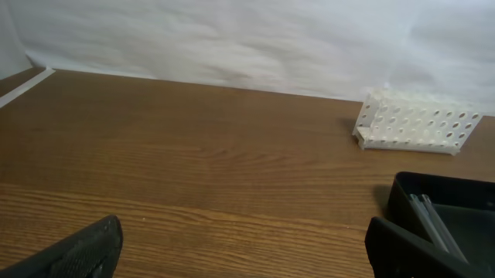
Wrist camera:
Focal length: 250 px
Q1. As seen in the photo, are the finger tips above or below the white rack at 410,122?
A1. Below

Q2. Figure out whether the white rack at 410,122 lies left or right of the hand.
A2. Right

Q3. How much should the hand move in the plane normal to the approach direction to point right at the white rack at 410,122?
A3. Right: 27.8 cm / down: 8.8 cm

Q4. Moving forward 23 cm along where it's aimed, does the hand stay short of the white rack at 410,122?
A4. Yes

